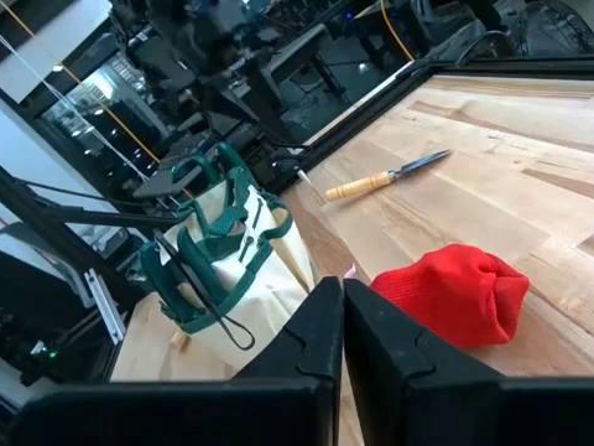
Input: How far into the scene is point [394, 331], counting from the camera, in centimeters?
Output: 7.2 centimeters
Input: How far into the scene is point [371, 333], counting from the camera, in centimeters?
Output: 7.3 centimeters
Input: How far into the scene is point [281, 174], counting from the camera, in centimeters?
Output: 76.5 centimeters
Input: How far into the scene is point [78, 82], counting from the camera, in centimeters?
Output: 342.8 centimeters
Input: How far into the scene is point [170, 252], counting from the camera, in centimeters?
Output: 30.7 centimeters
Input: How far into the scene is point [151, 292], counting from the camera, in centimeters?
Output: 79.2 centimeters
